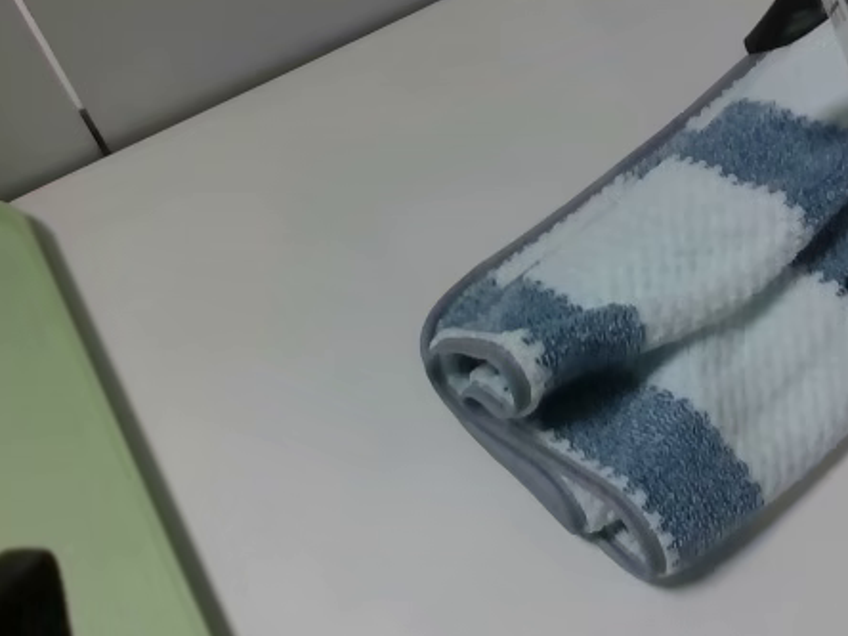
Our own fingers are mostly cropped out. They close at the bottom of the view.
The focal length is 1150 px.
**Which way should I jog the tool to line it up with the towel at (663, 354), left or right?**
Right

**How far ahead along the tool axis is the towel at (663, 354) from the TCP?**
310 mm

